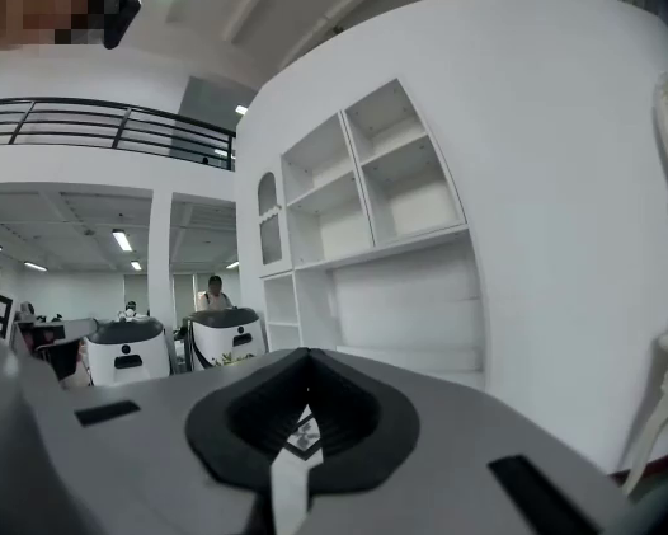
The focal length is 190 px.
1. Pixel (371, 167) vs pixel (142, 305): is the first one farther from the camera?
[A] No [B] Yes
A
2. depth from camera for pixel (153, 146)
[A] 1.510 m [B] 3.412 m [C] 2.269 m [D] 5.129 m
A
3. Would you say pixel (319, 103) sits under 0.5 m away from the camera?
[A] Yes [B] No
B
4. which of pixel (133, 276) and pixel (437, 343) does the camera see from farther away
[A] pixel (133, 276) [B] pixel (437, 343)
A
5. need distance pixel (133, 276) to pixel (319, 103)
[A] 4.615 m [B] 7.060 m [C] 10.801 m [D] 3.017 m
B
